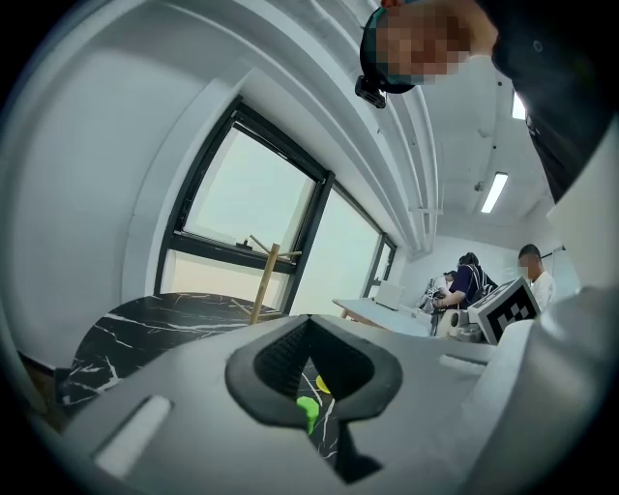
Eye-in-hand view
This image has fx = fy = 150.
Point (353, 295) or point (314, 266), which one's closer?
point (314, 266)
quick check: point (253, 140) or point (346, 169) closer to cam?
point (253, 140)
Taking point (177, 283) as the reference, how far behind it is point (342, 173) in depth in mm? Just the number.
515
quick q: point (367, 247) under 3000 mm from the cam? Answer yes or no.
Yes.
